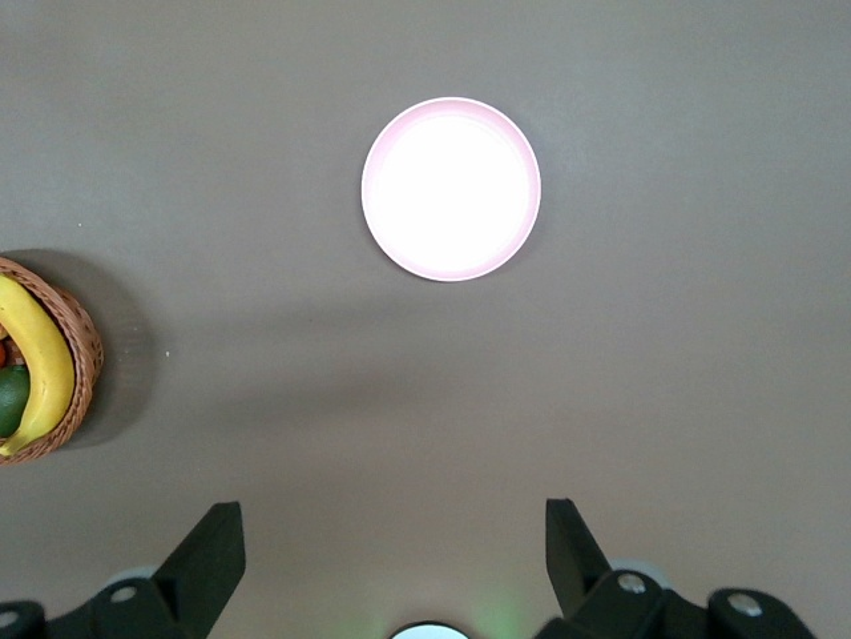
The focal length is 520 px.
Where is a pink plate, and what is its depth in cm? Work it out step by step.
Pixel: (450, 187)
Edge pixels: (450, 97), (450, 281)
Apparent size = 281 − 97 = 184 px
Real size ≈ 19.7 cm
Depth = focal length × real size ÷ apparent size = 520 × 19.7 ÷ 184 = 55.7 cm
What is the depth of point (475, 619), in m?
0.693
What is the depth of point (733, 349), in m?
0.615
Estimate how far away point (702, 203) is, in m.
0.583
